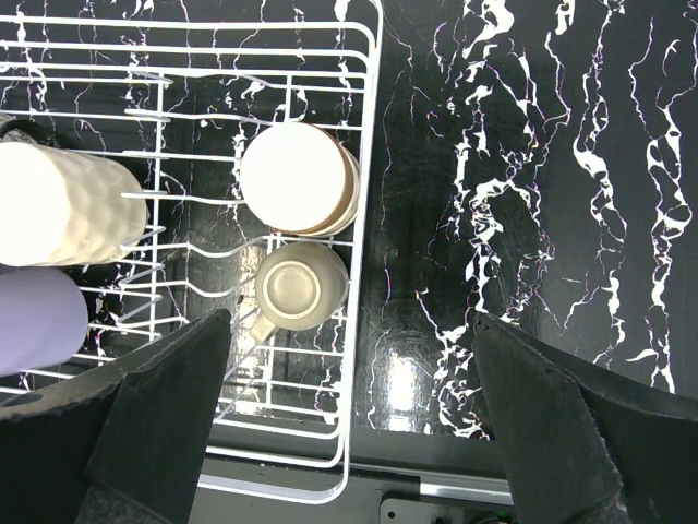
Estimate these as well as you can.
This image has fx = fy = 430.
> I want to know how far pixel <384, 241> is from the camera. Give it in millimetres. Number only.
359
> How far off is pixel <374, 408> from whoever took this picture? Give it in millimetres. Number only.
367
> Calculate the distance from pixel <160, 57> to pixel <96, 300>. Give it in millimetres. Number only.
228
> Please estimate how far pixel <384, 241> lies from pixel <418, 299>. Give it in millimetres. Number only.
56
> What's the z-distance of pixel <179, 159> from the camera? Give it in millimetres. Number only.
378
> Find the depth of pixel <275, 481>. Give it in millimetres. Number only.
379
